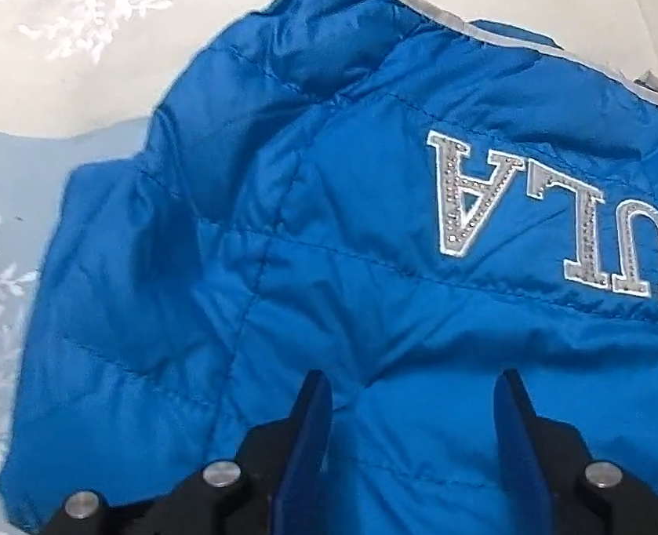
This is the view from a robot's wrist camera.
Estimate the distance between the camera and the spot at pixel (463, 257).
A: 14.9cm
B: 8.0cm

A

how far is it the spot at pixel (247, 399) to the bright blue quilted jacket located at (410, 240)
A: 0.9cm
B: 3.5cm
C: 1.8cm
D: 7.1cm

D

How much is the distance from the spot at pixel (463, 257) to the spot at pixel (96, 367)?
A: 11.9cm
B: 5.6cm

A

